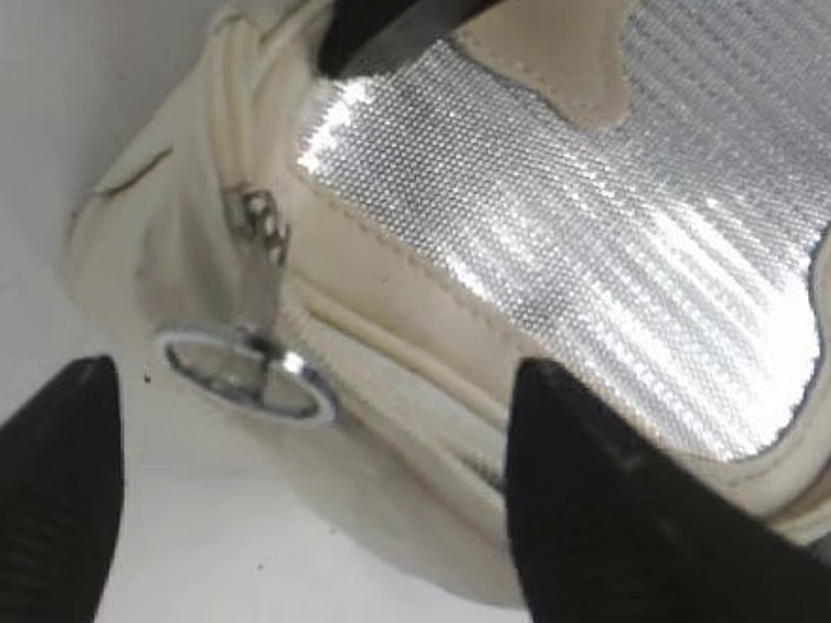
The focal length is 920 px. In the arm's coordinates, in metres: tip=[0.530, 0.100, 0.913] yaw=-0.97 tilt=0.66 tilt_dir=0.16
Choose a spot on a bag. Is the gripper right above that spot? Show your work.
Bag: at (585, 136)
Going straight down, the gripper lands at: (137, 415)
Gap right in the picture ≈ 0.059 m
Gap up in the picture ≈ 0.053 m
Picture right, in the arm's axes = (cos(yaw), sin(yaw)) = (cos(-0.97), sin(-0.97)) = (0.565, -0.825)
Picture up, in the arm's axes = (-sin(yaw), cos(yaw)) = (0.825, 0.565)
Move = gap right * picture right + gap up * picture up = 0.059 * (0.565, -0.825) + 0.053 * (0.825, 0.565) = (0.077, -0.019) m
New position = tip + move = (0.530, 0.100) + (0.077, -0.019) = (0.607, 0.081) m
Length of the move = sqrt(0.077^2 + (-0.019)^2) = 0.079 m
Lined up (within 0.02 m)? 0.079 >= 0.02, so no
